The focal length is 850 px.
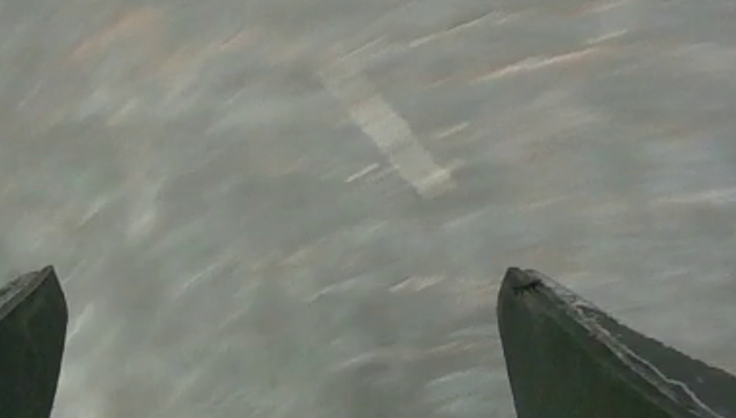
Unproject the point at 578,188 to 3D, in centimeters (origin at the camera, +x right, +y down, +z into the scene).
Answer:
(7.0, -0.7, 29.2)

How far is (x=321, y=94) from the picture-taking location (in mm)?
303

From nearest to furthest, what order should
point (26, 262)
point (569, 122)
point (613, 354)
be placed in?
1. point (613, 354)
2. point (26, 262)
3. point (569, 122)

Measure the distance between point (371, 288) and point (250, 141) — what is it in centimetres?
6.8

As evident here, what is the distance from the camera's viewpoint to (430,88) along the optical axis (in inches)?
12.01

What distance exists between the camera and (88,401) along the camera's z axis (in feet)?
0.850

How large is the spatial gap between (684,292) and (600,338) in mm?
183

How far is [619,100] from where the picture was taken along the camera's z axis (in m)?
0.305

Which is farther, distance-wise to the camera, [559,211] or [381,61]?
[381,61]

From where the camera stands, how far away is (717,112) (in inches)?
11.97

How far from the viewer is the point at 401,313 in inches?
10.75

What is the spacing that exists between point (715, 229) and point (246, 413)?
0.163 meters

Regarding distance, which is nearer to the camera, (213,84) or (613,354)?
(613,354)

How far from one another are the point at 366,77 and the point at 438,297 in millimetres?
85

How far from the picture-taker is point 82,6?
0.316 metres

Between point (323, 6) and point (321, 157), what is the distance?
0.208 ft

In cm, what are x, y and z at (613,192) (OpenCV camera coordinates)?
(8.2, -0.6, 29.1)

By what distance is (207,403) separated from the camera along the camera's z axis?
0.260 metres

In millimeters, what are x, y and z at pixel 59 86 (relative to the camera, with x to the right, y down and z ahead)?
(-114, -45, 302)

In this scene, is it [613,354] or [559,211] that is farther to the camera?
[559,211]

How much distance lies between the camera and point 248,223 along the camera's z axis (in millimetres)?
283

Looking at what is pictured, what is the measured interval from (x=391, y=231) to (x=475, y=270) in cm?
3.0

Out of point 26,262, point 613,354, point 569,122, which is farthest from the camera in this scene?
point 569,122
